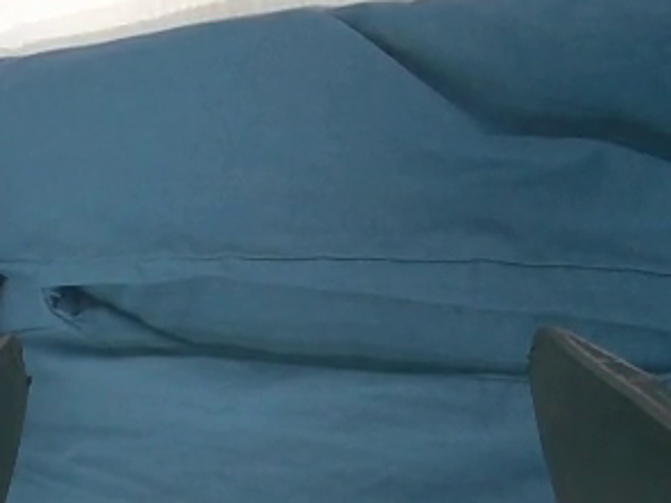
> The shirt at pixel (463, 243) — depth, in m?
0.308 m
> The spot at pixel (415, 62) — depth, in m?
0.303 m
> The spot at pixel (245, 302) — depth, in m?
0.354 m
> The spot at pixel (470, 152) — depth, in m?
0.299 m
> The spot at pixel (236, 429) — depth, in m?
0.362 m
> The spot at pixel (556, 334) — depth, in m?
0.146 m
